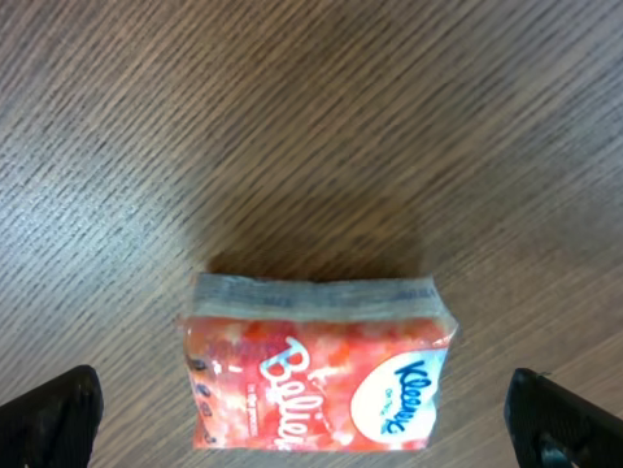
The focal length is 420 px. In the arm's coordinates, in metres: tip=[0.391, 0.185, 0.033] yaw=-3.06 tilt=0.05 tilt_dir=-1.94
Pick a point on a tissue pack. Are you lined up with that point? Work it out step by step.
Tissue pack: at (314, 371)
Going straight down, the gripper lands at: (302, 359)
Gap right in the picture ~ 0.003 m
Gap up in the picture ~ -0.003 m
Picture right, in the arm's axes = (cos(yaw), sin(yaw)) = (cos(-3.06), sin(-3.06)) = (-0.997, -0.082)
Picture up, in the arm's axes = (-sin(yaw), cos(yaw)) = (0.082, -0.997)
Move = gap right * picture right + gap up * picture up = 0.003 * (-0.997, -0.082) + (-0.003) * (0.082, -0.997) = (-0.003, 0.003) m
New position = tip + move = (0.391, 0.185) + (-0.003, 0.003) = (0.388, 0.188) m
Length of the move = sqrt((-0.003)**2 + 0.003**2) = 0.004 m
Lined up (within 0.02 m)? 0.004 < 0.02, so yes
